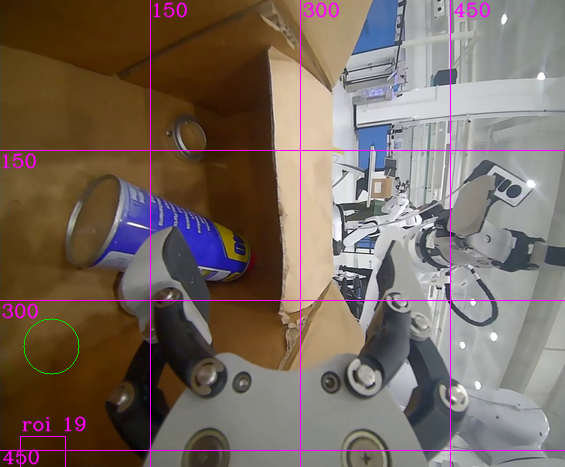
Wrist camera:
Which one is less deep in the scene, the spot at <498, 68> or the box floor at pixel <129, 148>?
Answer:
Going with the box floor at pixel <129, 148>.
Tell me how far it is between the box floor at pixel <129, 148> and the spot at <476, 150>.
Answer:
Roughly 8.7 m in a straight line.
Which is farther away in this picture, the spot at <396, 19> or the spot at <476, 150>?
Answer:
The spot at <476, 150> lies farther out.
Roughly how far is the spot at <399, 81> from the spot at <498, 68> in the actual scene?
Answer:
2.8 m or so.
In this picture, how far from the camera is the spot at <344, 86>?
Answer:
I'd say 4.8 m.
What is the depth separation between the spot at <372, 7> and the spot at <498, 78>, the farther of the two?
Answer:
The spot at <498, 78> is 2.5 m farther back.
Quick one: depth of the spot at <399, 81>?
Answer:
5.2 m from the camera.
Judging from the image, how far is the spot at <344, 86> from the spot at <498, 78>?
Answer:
~4.4 m
